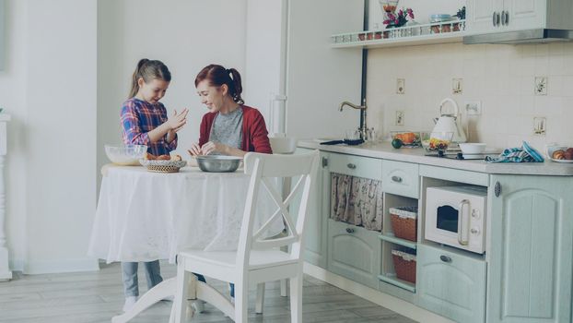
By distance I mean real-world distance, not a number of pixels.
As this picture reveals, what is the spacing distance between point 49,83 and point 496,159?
8.89 ft

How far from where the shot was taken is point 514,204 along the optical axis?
12.0 ft

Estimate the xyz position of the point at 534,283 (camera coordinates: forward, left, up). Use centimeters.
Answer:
(368, -111, -55)

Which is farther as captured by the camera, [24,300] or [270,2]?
[270,2]

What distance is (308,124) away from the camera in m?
5.38

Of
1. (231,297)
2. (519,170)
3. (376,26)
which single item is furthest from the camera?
(376,26)

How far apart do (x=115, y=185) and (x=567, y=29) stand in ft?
7.22

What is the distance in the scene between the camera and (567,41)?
158 inches

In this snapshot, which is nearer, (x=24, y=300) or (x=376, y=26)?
(x=24, y=300)

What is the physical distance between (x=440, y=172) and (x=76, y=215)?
235 centimetres

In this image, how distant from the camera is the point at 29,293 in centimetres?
456

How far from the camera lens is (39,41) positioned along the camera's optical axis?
490 cm

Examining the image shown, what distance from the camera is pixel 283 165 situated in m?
3.33

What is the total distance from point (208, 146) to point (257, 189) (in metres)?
0.68

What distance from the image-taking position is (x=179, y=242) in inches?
140

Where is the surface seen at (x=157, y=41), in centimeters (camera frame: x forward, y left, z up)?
(554, 87, 81)

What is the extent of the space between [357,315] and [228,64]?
222 centimetres

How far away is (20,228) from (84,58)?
1131mm

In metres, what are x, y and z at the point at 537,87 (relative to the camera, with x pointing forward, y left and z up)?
(4.20, -1.29, 0.38)

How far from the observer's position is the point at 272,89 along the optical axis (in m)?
5.38

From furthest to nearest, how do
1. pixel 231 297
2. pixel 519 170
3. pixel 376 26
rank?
pixel 376 26 → pixel 231 297 → pixel 519 170

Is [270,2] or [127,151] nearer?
[127,151]

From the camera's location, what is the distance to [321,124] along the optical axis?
543cm
